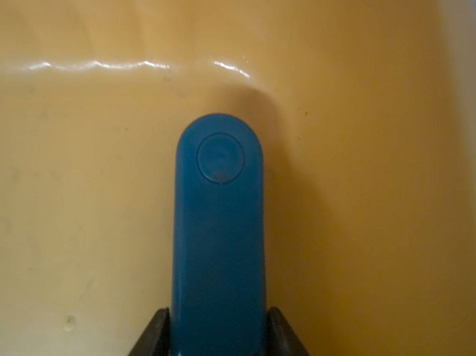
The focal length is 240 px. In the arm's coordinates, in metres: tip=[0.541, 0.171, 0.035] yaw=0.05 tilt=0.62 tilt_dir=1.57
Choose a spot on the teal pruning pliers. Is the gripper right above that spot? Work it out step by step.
Teal pruning pliers: pixel (218, 231)
Spot straight below the gripper: (220, 322)
Offset right in the picture ≈ -0.001 m
Offset up in the picture ≈ 0.033 m
Picture right, in the arm's axes = (cos(yaw), sin(yaw)) = (cos(0.05), sin(0.05)) = (0.999, 0.050)
Picture up, in the arm's axes = (-sin(yaw), cos(yaw)) = (-0.050, 0.999)
Move = offset right × picture right + offset up × picture up = -0.001 × (0.999, 0.050) + 0.033 × (-0.050, 0.999) = (-0.003, 0.033) m
Target = tip + move = (0.541, 0.171) + (-0.003, 0.033) = (0.538, 0.204) m
Length of the move = √((-0.003)² + 0.033²) = 0.033 m
Lined up (within 0.02 m)? 0.033 ≥ 0.02, so no
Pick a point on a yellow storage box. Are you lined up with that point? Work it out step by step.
Yellow storage box: pixel (26, 194)
Spot straight below the gripper: (220, 322)
Offset right in the picture ≈ -0.082 m
Offset up in the picture ≈ 0.046 m
Picture right, in the arm's axes = (cos(yaw), sin(yaw)) = (cos(0.05), sin(0.05)) = (0.999, 0.050)
Picture up, in the arm's axes = (-sin(yaw), cos(yaw)) = (-0.050, 0.999)
Move = offset right × picture right + offset up × picture up = -0.082 × (0.999, 0.050) + 0.046 × (-0.050, 0.999) = (-0.084, 0.042) m
Target = tip + move = (0.541, 0.171) + (-0.084, 0.042) = (0.457, 0.213) m
Length of the move = √((-0.084)² + 0.042²) = 0.094 m
Lined up (within 0.02 m)? 0.094 ≥ 0.02, so no
